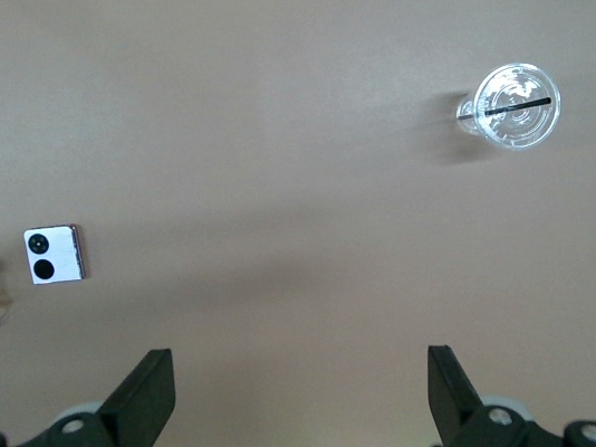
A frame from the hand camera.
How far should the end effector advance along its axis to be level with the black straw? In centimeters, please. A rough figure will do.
33
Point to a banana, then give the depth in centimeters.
not in this picture
